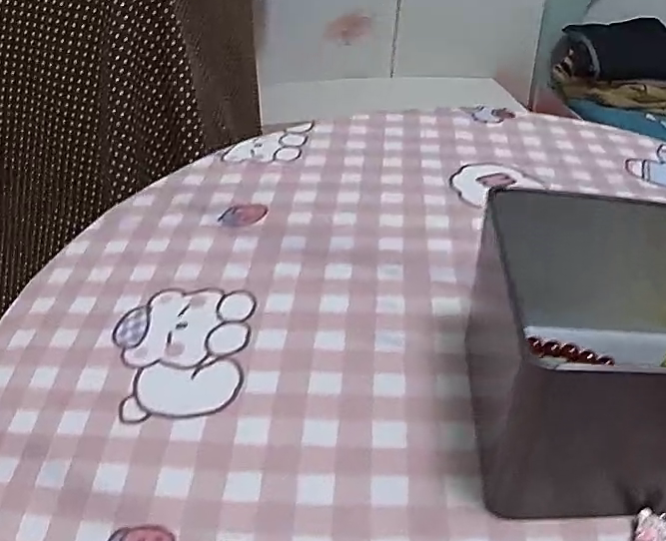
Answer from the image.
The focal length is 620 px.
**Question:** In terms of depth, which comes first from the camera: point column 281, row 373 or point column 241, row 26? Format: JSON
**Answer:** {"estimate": "point column 281, row 373"}

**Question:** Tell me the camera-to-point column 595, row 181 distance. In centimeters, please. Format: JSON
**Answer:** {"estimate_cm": 36.7}

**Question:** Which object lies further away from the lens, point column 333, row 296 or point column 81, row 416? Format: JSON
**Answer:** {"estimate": "point column 333, row 296"}

